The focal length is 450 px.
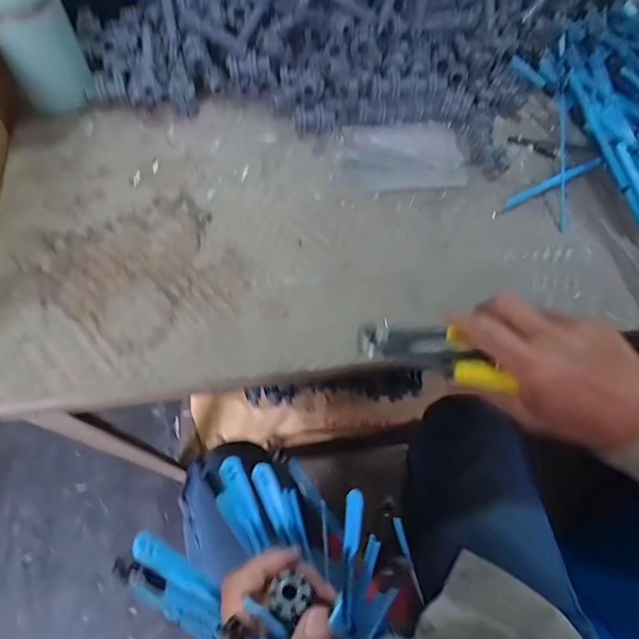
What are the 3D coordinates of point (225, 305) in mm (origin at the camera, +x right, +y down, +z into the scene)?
(-75, -11, 361)

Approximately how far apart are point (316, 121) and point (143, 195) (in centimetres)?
17.6

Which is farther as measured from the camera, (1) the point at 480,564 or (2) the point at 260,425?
(2) the point at 260,425

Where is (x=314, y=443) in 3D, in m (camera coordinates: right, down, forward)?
(-0.011, 0.283, 1.024)

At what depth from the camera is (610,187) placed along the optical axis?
1.389ft

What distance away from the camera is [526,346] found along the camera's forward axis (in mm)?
273

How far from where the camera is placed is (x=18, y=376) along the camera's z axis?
0.325 metres

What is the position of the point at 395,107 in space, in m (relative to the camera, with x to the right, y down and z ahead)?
(0.074, -0.207, 0.439)

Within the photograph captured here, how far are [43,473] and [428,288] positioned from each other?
0.981m

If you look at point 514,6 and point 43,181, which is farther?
point 514,6

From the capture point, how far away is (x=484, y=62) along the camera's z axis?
452 mm

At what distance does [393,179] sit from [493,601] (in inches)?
16.64

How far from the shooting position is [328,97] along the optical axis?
0.440 m

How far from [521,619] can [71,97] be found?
2.127 feet

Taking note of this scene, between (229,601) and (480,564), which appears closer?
(229,601)

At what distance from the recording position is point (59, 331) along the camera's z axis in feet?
1.124

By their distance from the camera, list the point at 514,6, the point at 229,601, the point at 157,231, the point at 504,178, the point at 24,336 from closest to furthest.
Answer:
the point at 229,601
the point at 24,336
the point at 157,231
the point at 504,178
the point at 514,6

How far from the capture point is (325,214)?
40.7 centimetres

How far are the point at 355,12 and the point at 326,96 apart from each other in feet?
0.260

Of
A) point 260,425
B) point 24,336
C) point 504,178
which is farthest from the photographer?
point 260,425

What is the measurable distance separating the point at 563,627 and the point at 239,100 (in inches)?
23.85

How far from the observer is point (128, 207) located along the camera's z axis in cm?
39.6

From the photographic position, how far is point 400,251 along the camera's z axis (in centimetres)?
39.5
